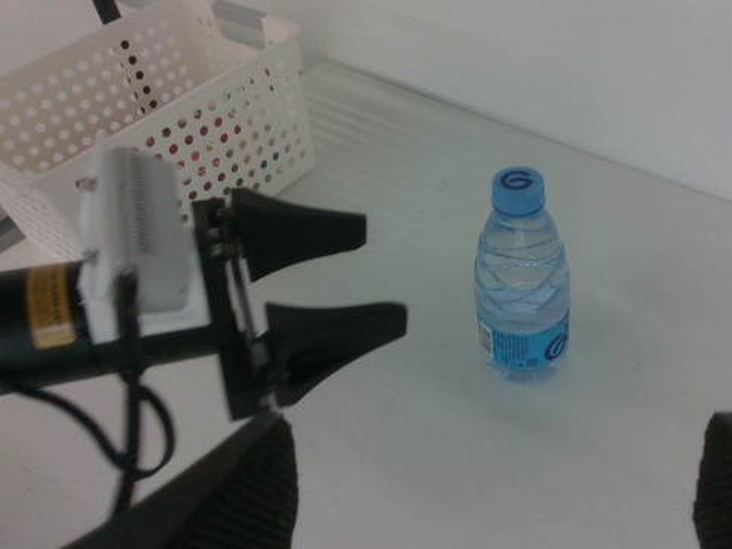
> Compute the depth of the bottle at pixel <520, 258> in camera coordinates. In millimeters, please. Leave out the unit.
428
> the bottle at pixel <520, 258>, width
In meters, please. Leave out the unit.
0.06
